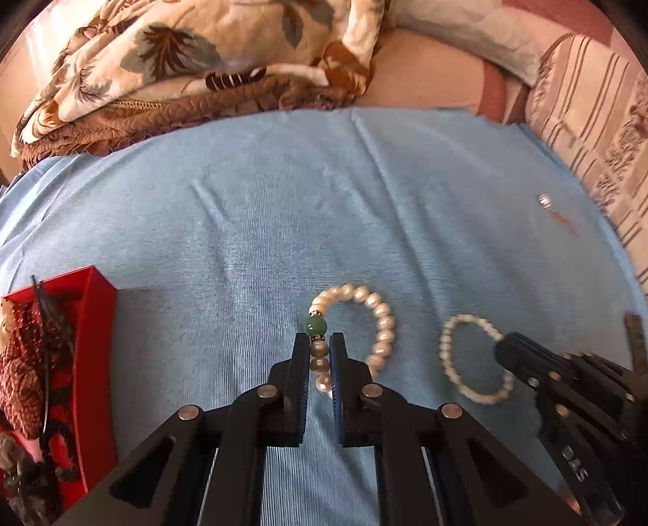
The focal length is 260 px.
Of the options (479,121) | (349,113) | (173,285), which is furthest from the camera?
(479,121)

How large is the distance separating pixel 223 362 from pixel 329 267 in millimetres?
95

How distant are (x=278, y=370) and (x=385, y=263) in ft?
0.387

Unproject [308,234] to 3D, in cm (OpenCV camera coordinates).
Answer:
(-1.1, -2.2, 19.4)

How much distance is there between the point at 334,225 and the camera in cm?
20.0

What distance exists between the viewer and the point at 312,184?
0.226m

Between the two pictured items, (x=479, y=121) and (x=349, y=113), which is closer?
(x=349, y=113)

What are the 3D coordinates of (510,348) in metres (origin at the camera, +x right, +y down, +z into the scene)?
(0.114, 0.050, 0.119)

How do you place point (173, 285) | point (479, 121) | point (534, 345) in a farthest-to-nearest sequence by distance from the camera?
point (479, 121) > point (173, 285) > point (534, 345)

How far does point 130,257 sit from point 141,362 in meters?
0.096

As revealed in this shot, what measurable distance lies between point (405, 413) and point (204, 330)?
0.432 feet

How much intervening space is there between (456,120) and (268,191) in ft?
1.175

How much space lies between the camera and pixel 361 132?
290mm

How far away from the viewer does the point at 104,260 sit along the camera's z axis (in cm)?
17.1

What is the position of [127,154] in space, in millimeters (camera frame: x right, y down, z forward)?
(-289, -166, 269)

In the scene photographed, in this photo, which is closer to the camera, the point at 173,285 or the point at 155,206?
the point at 173,285

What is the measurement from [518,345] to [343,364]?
0.111 m

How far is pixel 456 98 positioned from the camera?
0.371m

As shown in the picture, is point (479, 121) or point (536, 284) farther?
point (479, 121)

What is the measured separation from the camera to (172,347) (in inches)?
5.49

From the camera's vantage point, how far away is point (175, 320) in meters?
0.150

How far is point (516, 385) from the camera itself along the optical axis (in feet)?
0.427

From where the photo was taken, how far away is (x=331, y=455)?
0.112m
